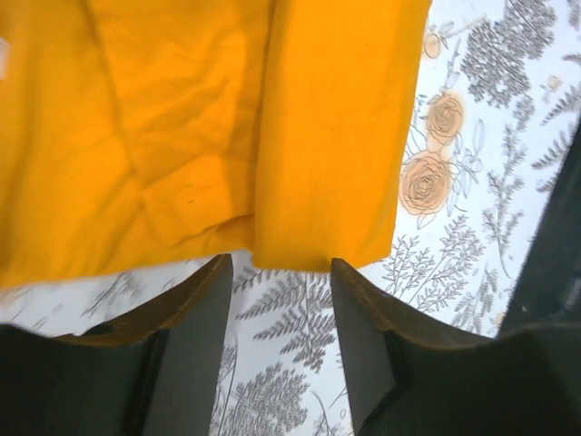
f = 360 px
Could you work out the distance between the shirt at pixel (x=182, y=137) and the surface at (x=547, y=161)?
25.3 cm.
How far does the shirt at pixel (x=182, y=137) lie from the point of view of this shot?
15.9 cm.
Where along the depth axis is the surface at (x=547, y=161), counting from the camera?
25.3 cm.
Depth reading at the surface at (x=508, y=72)?
22.3 cm.
In this picture, how far from the camera is the surface at (x=292, y=20)?
13.3 cm.
I want to know how far the surface at (x=406, y=94) is from the camera.
15.4 cm.
depth from camera for the surface at (x=121, y=50)
14.4 cm.
Estimate depth: the surface at (x=260, y=258).
15.4 cm.
